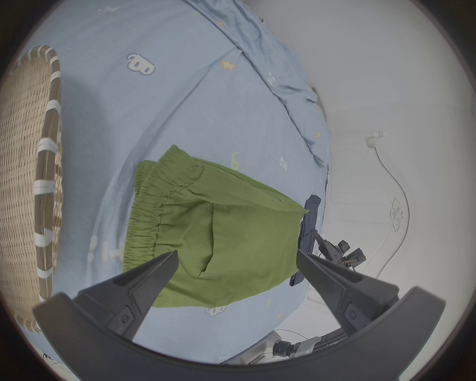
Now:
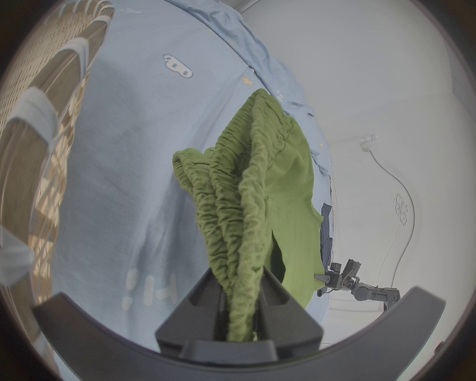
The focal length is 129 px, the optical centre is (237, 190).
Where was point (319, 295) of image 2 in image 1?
[291, 284]
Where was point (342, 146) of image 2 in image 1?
[347, 139]
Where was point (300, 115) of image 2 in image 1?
[295, 100]
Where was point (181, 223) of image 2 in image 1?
[127, 206]
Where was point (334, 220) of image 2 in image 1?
[325, 212]
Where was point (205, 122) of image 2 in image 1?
[157, 118]
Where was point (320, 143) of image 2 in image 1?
[317, 133]
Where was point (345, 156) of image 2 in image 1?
[349, 149]
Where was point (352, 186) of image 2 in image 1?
[350, 181]
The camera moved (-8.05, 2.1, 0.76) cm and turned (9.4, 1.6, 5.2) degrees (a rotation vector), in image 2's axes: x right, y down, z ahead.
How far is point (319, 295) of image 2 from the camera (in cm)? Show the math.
Same point in image 1: (291, 284)
Lens distortion: too large to triangulate
Depth ~ 37.6 cm
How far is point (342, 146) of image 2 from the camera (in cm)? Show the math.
Same point in image 1: (347, 139)
Lens distortion: too large to triangulate
Depth ~ 99.8 cm
